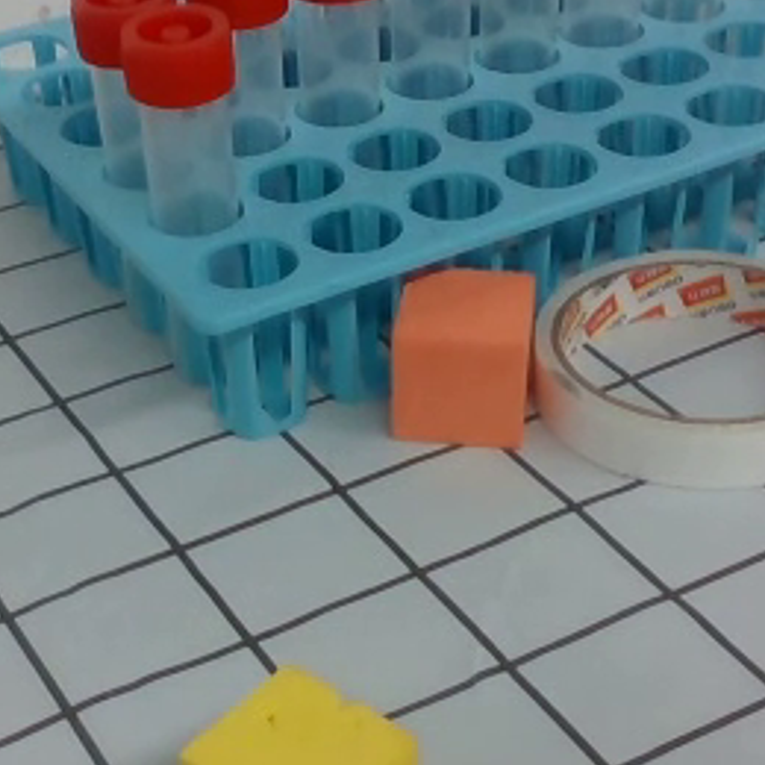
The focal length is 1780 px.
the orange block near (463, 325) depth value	479 millimeters.
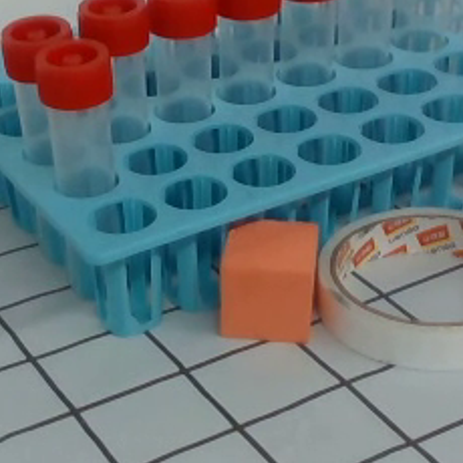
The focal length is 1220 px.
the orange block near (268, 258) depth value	479 millimeters.
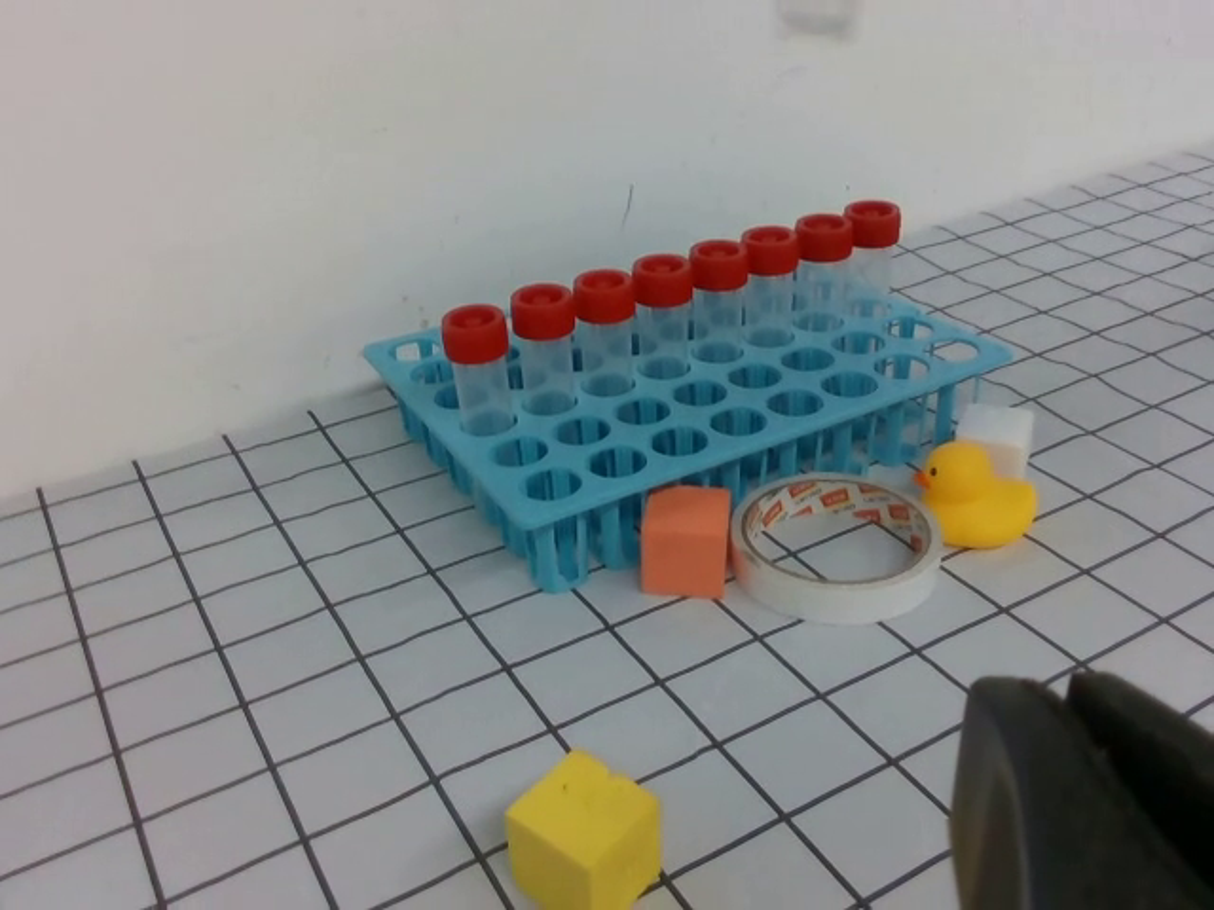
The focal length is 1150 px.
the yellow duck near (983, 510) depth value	522 millimeters.
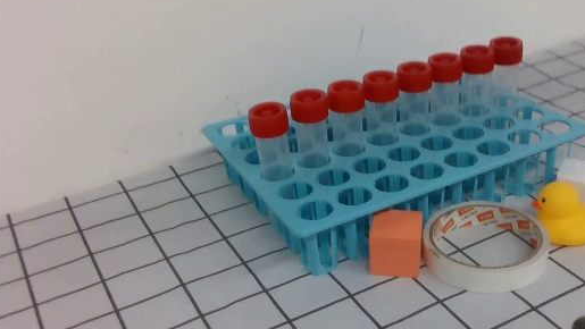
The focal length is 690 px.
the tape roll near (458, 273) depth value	489 millimeters.
